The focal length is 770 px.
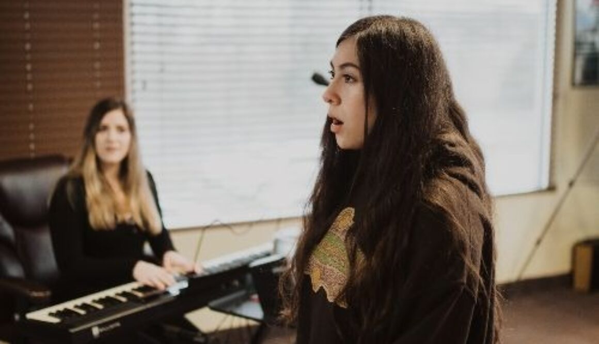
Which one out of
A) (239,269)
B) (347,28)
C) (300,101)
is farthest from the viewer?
(300,101)

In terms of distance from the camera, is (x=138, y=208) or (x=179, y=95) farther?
(x=179, y=95)

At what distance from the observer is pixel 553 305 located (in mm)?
4328

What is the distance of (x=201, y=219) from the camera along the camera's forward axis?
3.62m

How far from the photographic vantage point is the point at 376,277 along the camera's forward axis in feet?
3.97

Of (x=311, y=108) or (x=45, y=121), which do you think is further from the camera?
(x=311, y=108)

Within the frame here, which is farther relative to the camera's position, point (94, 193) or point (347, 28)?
point (94, 193)

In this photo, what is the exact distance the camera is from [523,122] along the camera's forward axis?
4.52 meters

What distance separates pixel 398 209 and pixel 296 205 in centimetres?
269

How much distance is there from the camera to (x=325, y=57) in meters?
3.85

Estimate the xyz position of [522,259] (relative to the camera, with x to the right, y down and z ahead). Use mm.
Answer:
(1317, 516, 4523)

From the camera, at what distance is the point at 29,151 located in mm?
3172

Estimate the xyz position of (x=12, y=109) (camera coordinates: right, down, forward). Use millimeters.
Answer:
(-1169, -252, 3113)

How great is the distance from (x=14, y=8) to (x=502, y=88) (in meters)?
2.69

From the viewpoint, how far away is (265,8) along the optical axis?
11.9 ft

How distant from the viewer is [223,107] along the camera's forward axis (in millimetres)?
3619

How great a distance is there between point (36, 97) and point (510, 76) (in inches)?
105

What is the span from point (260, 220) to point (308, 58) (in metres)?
0.83

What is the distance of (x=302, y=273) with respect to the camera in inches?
56.2

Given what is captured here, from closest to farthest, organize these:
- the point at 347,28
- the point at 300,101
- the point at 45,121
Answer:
the point at 347,28 → the point at 45,121 → the point at 300,101

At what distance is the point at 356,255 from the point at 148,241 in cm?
181

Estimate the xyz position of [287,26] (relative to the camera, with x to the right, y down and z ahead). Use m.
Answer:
(-0.06, -0.70, 3.71)

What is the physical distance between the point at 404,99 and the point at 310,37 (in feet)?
8.50
